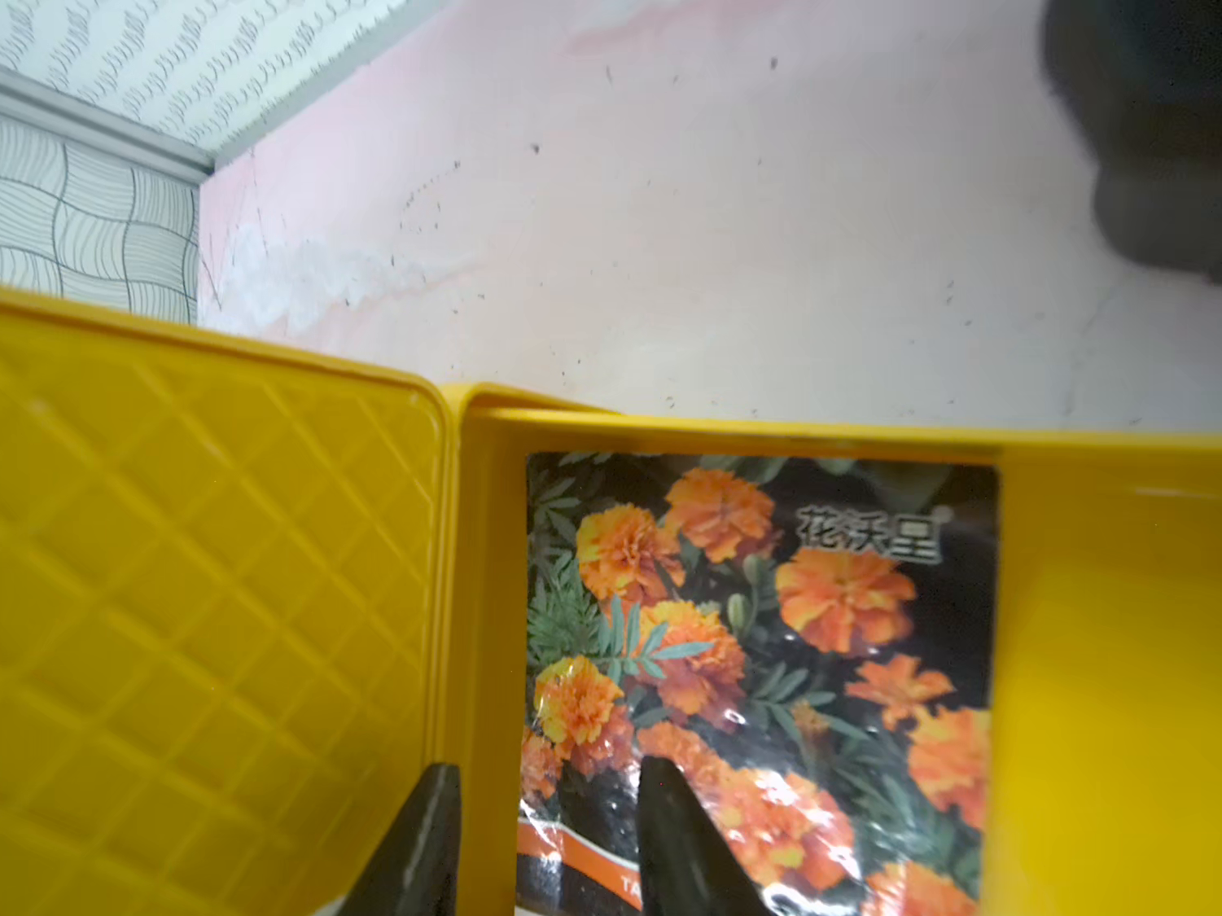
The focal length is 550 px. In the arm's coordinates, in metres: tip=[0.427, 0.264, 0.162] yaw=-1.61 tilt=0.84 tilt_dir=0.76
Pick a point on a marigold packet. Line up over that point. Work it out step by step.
Marigold packet: pixel (764, 602)
Going straight down, the gripper lands at: (683, 710)
Offset right in the image ≈ 0.020 m
Offset up in the image ≈ 0.027 m
Image right, in the arm's axes = (cos(yaw), sin(yaw)) = (cos(-1.61), sin(-1.61)) = (-0.039, -0.999)
Image up, in the arm's axes = (-sin(yaw), cos(yaw)) = (0.999, -0.039)
Move = offset right × image right + offset up × image up = 0.020 × (-0.039, -0.999) + 0.027 × (0.999, -0.039) = (0.026, -0.021) m
New position = tip + move = (0.427, 0.264) + (0.026, -0.021) = (0.453, 0.243) m
Length of the move = √(0.026² + (-0.021)²) = 0.033 m
Lined up to begin with (within 0.02 m)? 0.033 ≥ 0.02, so no
